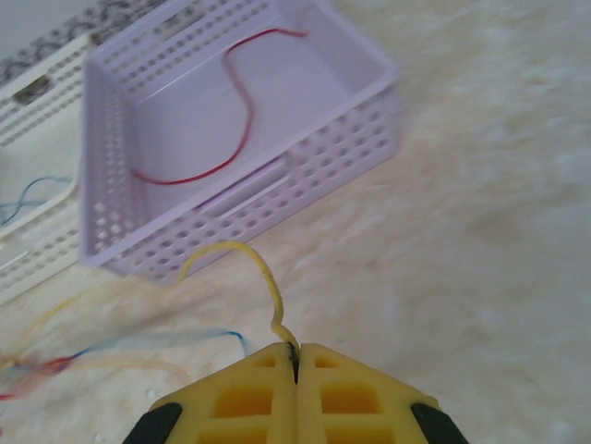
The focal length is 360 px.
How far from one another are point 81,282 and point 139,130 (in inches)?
7.92

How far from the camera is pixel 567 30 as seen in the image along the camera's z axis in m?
0.295

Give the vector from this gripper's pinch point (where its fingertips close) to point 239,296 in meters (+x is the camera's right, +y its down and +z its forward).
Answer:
(-0.045, 0.020, 0.194)

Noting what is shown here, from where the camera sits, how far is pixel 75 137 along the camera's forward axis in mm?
529

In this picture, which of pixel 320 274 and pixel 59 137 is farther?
pixel 59 137

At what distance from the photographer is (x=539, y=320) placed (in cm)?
20.2

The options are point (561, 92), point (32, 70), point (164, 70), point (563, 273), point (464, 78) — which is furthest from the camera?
point (32, 70)

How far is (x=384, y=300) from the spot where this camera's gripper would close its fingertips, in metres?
0.160

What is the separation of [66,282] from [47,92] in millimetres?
331

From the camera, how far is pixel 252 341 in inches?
10.37

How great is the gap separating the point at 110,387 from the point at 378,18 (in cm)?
44.9

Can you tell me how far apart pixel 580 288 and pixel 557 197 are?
2.42 inches

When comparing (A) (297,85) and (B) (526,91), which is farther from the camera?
(A) (297,85)

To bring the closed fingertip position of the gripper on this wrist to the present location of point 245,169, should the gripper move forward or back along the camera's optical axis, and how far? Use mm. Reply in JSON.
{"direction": "forward", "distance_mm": 143}

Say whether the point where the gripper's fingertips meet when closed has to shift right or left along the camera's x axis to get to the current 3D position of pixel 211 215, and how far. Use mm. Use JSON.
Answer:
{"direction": "left", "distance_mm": 61}

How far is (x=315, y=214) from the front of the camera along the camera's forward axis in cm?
29.9

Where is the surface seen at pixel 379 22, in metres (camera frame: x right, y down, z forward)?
(0.092, -0.223, 0.396)

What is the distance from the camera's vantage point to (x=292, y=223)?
0.997ft

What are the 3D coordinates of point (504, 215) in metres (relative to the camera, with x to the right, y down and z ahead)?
(0.139, -0.007, 0.239)

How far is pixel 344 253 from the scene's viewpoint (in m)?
0.271

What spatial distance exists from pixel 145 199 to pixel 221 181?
0.173 metres

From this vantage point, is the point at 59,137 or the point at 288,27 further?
the point at 59,137

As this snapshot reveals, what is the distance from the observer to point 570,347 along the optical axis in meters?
0.191

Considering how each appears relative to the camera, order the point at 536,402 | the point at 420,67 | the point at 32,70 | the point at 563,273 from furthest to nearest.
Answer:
1. the point at 32,70
2. the point at 420,67
3. the point at 563,273
4. the point at 536,402

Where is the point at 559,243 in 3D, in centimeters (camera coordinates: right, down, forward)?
(16.0, 1.1, 21.8)

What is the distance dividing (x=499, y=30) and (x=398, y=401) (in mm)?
370

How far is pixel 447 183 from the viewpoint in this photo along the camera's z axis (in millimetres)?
267
